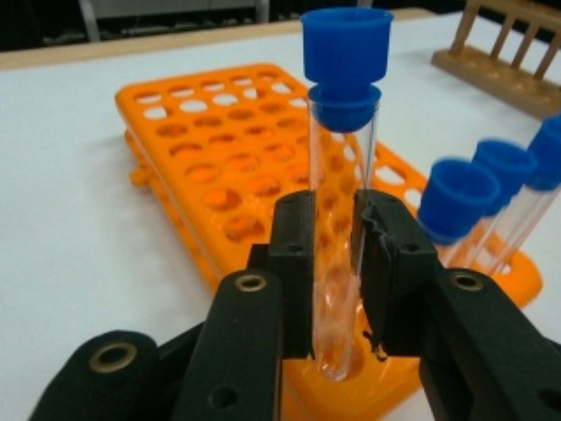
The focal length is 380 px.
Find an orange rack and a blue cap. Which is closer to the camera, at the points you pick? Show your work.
Orange rack: pixel (216, 135), depth ≈ 22.1 cm
Blue cap: pixel (461, 193), depth ≈ 9.6 cm
Compare the depths: 9.6 < 22.1
Closer to the camera: blue cap
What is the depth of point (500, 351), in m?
0.06
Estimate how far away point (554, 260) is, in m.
0.24
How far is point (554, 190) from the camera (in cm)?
11.9
